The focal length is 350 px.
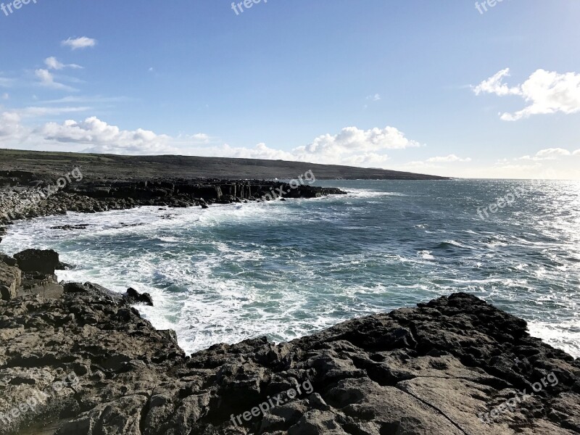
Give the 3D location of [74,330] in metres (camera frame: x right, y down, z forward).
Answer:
(-6.55, 3.42, 10.73)

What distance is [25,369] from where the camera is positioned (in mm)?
8094

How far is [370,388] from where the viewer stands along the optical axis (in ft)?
22.9

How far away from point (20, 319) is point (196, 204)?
4479cm

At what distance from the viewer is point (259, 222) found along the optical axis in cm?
4109

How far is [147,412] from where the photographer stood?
22.1 ft

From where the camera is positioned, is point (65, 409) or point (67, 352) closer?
point (65, 409)

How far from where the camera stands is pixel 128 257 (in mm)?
22906

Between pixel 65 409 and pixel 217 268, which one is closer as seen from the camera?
pixel 65 409

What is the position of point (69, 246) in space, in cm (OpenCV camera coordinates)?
(-1532, 204, 2452)

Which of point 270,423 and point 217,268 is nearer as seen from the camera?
point 270,423

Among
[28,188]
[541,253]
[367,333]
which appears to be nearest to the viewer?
[367,333]

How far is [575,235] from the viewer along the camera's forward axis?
37562mm

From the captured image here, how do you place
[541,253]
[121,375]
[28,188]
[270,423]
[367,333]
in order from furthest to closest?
1. [28,188]
2. [541,253]
3. [367,333]
4. [121,375]
5. [270,423]

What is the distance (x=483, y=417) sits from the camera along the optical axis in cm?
650

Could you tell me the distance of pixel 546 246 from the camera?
3114 centimetres

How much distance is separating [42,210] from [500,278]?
138ft

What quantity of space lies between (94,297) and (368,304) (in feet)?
38.2

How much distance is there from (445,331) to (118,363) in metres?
9.03

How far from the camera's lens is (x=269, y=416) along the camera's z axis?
21.3ft

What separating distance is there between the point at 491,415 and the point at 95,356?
30.1ft

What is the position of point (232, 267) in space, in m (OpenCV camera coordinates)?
(-3.57, 3.08, 21.89)

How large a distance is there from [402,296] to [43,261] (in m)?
17.5
